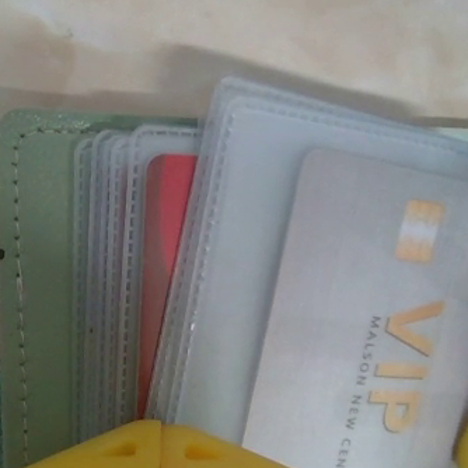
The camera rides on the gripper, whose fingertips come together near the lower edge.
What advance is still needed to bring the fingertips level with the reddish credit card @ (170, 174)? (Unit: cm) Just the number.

1.6

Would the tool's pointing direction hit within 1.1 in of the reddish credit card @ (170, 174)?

Nope

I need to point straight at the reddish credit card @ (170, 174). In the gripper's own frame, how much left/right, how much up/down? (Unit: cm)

right 0.1; up 4.4

